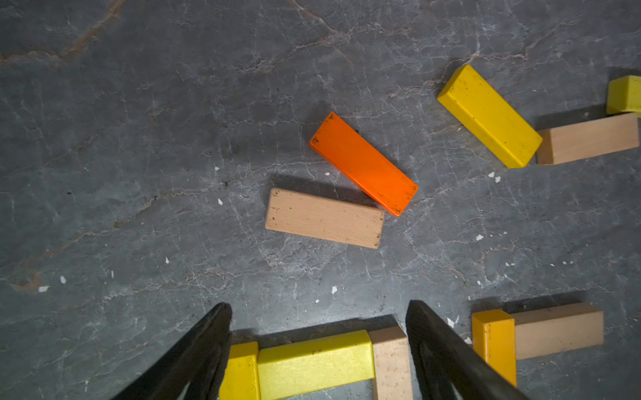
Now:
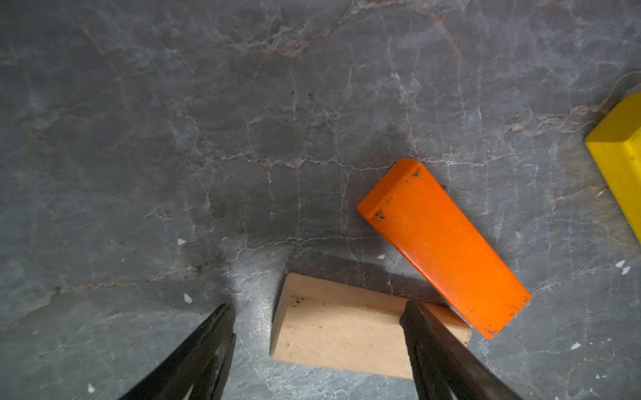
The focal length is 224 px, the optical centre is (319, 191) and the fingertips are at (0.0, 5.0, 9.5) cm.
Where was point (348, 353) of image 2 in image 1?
[308, 225]
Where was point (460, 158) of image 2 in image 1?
[363, 114]
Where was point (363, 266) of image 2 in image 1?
[317, 180]
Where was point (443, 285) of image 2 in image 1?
[359, 179]
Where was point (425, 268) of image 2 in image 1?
[346, 169]
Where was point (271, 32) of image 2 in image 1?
[256, 63]
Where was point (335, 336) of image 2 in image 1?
[299, 213]
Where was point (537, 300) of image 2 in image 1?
[438, 201]
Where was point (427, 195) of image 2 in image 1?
[341, 128]
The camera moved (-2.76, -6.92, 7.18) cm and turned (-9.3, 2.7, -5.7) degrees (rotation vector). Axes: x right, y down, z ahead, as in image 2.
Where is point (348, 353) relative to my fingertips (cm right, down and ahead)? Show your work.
In image 1: (308, 225)
Lens distortion: small
Corrected for the turn = (308, 225) rotated by (9.3, -2.7, 5.7) degrees = (296, 187)
Disparity in y = 187 - 353 = -166 px
Pixels from centre = 187 - 191 = -4 px
Depth = (focal length * move down - pixels from centre * move ahead) / disparity = (224 * (-6.92) - (-4) * 7.18) / (-166) = (-1550.08 - (-28.72)) / (-166) = -1521.36 / (-166) = 9.2 cm
Right of the camera ≈ 1.2 cm
Down from the camera ≈ 6.2 cm
Offset = (right, down, depth) - fingertips = (1.2, 6.2, 9.2) - (0.0, 5.0, 9.5) = (1.2, 1.2, -0.3) cm
Would the fingertips close on that exact spot? yes
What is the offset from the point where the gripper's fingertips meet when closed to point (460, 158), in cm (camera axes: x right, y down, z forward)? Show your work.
In image 1: (363, 114)
Lens distortion: small
Corrected for the turn = (363, 114) rotated by (9.3, -2.7, 5.7) degrees = (365, 76)
Disparity in x = 365 - 460 = -95 px
Pixels from centre = 365 - 319 = 46 px
Depth = (focal length * move right - pixels from centre * move ahead) / disparity = (224 * (-2.76) - 46 * 7.18) / (-95) = (-618.24 - 330.28) / (-95) = -948.52 / (-95) = 10.0 cm
Right of the camera = (x - centre x) * depth / focal length = (460 - 319) * 10.0 / 224 = 6.3 cm
Down from the camera = (y - centre y) * depth / focal length = (158 - 191) * 10.0 / 224 = -1.5 cm
Offset = (right, down, depth) - fingertips = (6.3, -1.5, 10.0) - (0.0, 5.0, 9.5) = (6.3, -6.5, 0.5) cm
Would the fingertips close on that exact spot? no
